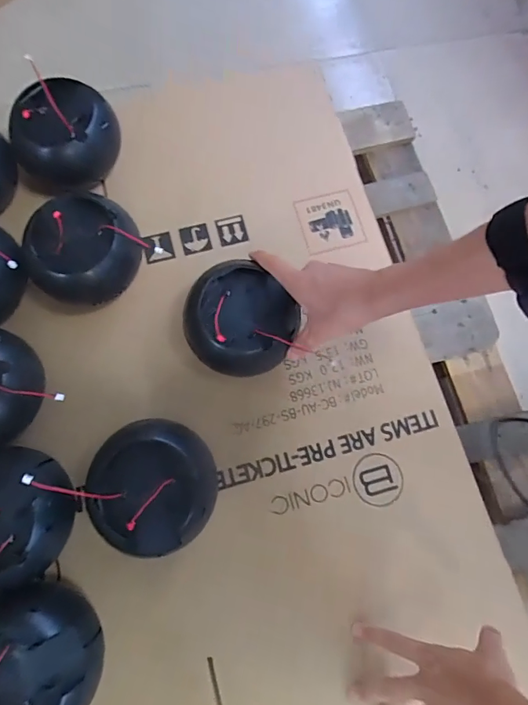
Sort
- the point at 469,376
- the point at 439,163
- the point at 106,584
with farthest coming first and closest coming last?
the point at 439,163 → the point at 469,376 → the point at 106,584

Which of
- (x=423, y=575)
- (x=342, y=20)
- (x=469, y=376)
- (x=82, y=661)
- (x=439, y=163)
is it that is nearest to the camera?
(x=82, y=661)

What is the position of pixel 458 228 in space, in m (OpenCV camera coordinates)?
(0.380, -0.247, 0.884)

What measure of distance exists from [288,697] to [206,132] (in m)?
0.698

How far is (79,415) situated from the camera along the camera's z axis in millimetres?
528

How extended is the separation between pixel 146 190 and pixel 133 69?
410 millimetres

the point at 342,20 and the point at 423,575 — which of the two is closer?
the point at 423,575

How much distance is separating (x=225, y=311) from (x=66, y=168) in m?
0.271

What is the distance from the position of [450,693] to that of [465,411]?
0.376m

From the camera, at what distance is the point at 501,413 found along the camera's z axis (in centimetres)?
69.4

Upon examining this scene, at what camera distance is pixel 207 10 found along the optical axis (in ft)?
3.185

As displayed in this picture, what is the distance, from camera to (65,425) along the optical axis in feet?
1.709

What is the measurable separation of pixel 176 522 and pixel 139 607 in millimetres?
127

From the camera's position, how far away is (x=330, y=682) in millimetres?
531

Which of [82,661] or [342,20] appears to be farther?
[342,20]

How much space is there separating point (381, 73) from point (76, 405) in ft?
2.919

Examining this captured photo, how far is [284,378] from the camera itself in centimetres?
55.3

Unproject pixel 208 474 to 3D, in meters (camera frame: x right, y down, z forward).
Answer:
(-0.058, 0.123, 0.464)

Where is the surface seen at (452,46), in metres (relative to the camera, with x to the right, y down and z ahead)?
(0.398, -0.650, 0.920)

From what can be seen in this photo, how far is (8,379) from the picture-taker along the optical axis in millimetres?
446

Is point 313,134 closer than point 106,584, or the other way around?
point 106,584

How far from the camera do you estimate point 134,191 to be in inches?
26.29

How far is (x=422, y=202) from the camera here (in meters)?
0.742
